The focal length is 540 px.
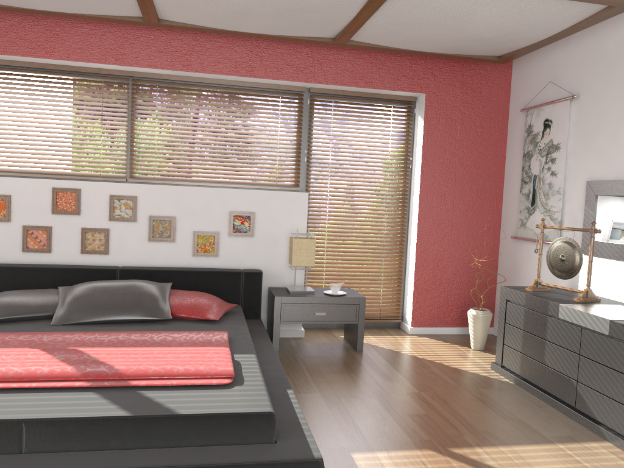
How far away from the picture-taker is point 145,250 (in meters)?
4.20

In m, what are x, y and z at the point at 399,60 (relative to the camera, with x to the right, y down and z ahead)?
(0.74, -1.48, 4.58)

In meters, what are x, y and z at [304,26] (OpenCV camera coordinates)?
(-0.05, -1.45, 3.77)

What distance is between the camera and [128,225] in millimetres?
4163

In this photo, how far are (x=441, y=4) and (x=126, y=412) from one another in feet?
9.16

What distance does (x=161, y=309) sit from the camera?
3.49 meters

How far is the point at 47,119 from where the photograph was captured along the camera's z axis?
4.24m

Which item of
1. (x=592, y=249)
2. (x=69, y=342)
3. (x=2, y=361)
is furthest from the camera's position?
(x=592, y=249)

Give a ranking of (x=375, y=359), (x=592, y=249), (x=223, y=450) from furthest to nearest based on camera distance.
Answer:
(x=375, y=359)
(x=592, y=249)
(x=223, y=450)

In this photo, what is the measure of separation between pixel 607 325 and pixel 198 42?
3456mm

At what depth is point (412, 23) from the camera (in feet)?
11.7

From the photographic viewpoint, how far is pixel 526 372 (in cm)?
348

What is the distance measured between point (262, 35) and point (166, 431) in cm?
304

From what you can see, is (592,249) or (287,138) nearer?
(592,249)

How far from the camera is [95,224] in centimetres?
412

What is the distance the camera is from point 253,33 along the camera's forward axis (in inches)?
159

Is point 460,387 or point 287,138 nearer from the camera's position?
point 460,387

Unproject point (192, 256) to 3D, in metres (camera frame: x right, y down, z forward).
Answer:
(-0.94, 0.18, 4.28)

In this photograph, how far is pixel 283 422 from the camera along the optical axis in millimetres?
2326

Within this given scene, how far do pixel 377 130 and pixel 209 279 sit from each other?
197cm

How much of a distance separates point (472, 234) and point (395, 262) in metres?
0.73

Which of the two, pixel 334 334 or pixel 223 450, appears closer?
pixel 223 450

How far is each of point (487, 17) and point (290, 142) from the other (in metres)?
1.90
